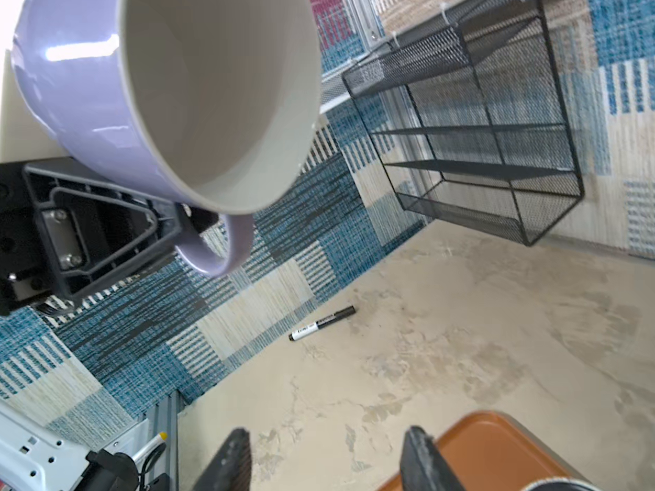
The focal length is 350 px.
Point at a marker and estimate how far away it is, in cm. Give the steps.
Location: (323, 324)
Opposite edges: (289, 338), (355, 308)
Span in pixels = √((355 − 289)² + (338 − 308)²) = 72 px
Actual span ≈ 14.6 cm
Distance = focal length × actual span / span in pixels = 350 × 14.6 / 72 = 71.0 cm
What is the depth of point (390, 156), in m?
0.864
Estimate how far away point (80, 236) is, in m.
0.172
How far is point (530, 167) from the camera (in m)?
0.564
